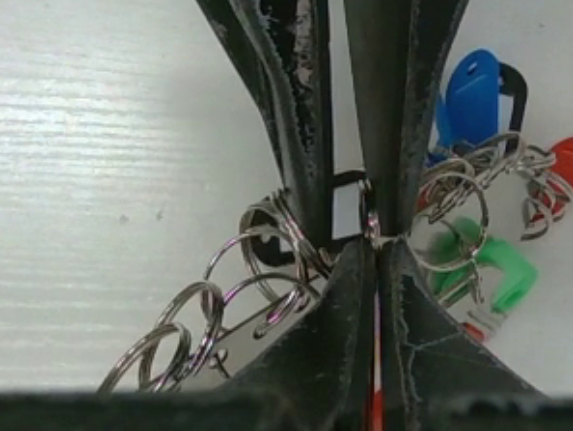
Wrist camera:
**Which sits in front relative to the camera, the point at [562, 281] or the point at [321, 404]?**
point at [321, 404]

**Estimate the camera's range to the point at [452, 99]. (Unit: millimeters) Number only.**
228

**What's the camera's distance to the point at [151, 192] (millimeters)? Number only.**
230

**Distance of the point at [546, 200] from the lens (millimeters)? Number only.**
236

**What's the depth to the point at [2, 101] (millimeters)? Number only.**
231

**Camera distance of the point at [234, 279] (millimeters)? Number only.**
227

